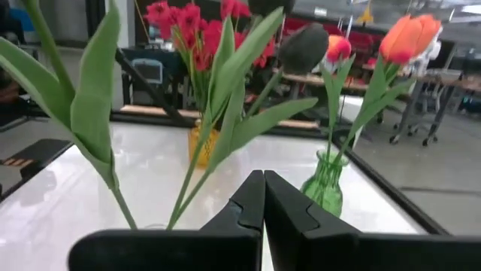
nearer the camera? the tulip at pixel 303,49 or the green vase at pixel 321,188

I'd say the tulip.

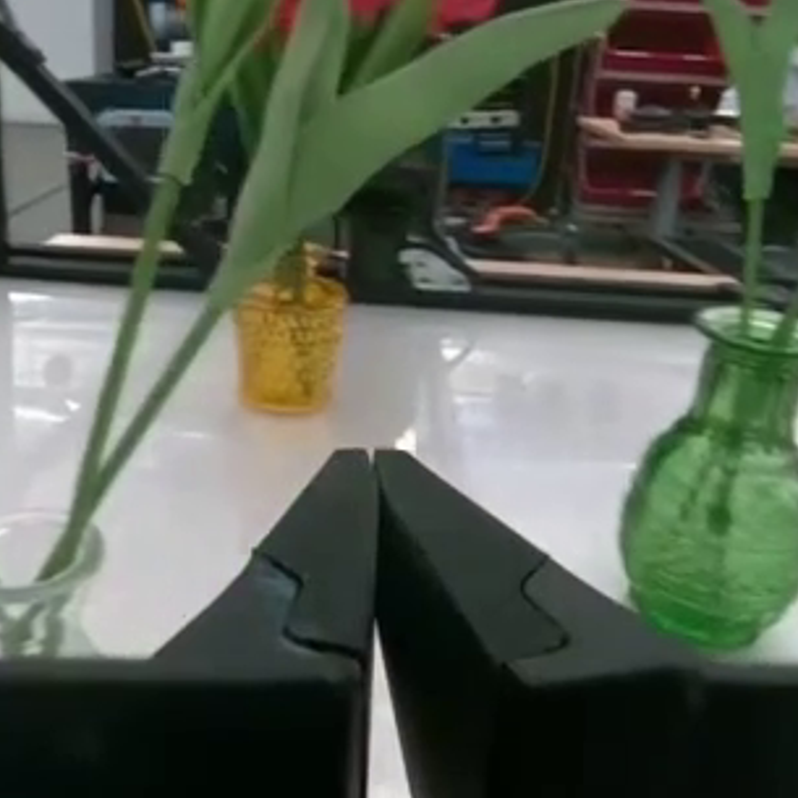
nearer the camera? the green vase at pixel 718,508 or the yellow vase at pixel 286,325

I'd say the green vase.

